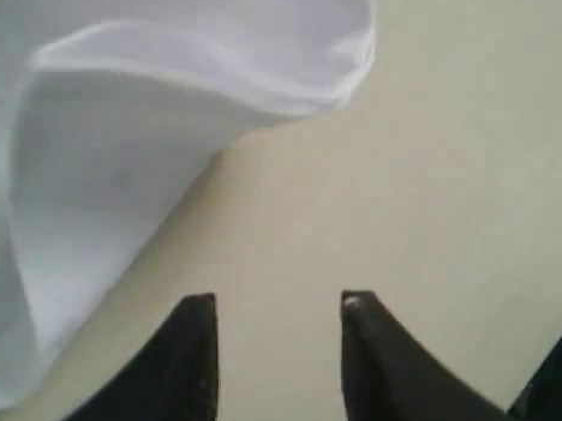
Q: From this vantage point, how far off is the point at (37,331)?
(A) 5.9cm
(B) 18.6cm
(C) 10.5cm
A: (B) 18.6cm
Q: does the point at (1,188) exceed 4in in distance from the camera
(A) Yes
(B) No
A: (A) Yes
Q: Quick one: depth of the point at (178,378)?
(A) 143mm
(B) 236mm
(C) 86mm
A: (C) 86mm
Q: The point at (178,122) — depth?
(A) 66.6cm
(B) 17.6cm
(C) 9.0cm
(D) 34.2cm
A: (B) 17.6cm
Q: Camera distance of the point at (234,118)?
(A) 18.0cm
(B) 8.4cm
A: (A) 18.0cm
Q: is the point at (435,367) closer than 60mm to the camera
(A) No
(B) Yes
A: (A) No
